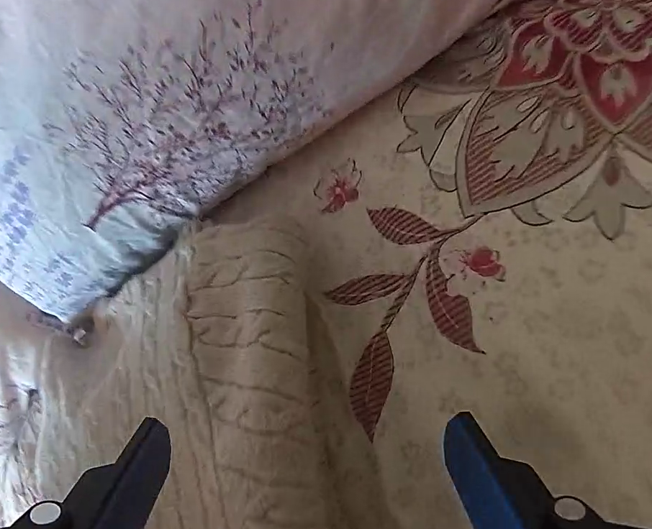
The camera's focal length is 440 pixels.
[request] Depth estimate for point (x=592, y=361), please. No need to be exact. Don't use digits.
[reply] One hundred ten millimetres
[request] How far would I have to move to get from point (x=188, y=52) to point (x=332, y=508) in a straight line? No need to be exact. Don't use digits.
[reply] One hundred seventy millimetres
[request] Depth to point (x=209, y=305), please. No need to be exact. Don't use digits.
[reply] One hundred sixty-seven millimetres
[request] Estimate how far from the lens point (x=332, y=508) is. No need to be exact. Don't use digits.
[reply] One hundred thirty-seven millimetres
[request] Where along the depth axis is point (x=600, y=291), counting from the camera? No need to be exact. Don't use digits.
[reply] One hundred fourteen millimetres
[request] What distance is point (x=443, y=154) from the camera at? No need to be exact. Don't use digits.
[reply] One hundred sixty-two millimetres
